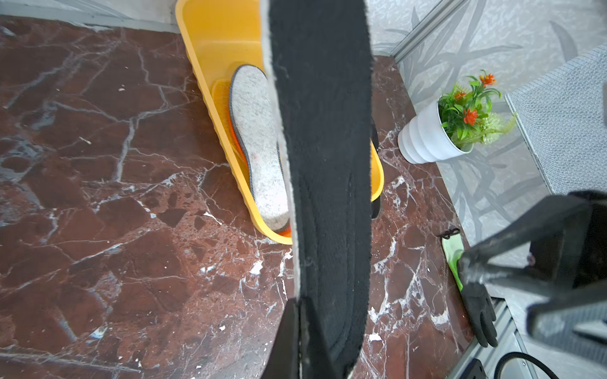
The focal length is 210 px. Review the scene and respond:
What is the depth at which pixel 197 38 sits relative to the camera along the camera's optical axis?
0.33 metres

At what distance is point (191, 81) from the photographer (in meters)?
0.33

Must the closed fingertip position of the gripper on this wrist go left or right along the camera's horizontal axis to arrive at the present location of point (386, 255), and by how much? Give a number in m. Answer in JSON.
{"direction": "right", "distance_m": 0.170}

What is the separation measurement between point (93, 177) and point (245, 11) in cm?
31.0

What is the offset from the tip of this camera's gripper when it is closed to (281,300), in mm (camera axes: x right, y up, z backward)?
(-31, -105, -218)

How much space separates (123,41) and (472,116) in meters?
0.59

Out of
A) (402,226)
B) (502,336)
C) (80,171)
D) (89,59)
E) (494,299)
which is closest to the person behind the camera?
(80,171)

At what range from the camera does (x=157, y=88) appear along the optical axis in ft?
1.01

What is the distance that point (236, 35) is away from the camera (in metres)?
0.37

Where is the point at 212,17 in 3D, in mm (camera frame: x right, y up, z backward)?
(-137, 243, -322)

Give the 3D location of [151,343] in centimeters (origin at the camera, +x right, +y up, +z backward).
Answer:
(-16.9, -16.2, -23.7)

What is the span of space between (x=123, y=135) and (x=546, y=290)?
1.426ft

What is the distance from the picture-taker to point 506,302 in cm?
58.7

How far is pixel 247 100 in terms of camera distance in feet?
1.09

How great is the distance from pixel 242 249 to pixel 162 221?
0.353 ft

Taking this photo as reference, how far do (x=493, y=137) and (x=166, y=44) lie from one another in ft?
2.09

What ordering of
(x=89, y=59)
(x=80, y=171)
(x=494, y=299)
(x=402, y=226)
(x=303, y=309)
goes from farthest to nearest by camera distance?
(x=494, y=299) > (x=402, y=226) > (x=89, y=59) > (x=80, y=171) > (x=303, y=309)

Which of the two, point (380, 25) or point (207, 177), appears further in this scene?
point (380, 25)

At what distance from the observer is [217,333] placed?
267 mm

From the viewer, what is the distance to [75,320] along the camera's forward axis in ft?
0.71

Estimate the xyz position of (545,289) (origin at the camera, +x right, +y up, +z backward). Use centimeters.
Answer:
(16.4, -6.4, -14.3)

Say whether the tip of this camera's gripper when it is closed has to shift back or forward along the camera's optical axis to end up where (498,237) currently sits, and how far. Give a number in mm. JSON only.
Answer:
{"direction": "forward", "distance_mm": 42}

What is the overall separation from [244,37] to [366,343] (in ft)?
1.77

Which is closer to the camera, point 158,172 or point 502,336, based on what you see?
point 158,172

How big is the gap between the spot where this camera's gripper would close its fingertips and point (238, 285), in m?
0.23

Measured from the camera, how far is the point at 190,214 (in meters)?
0.29
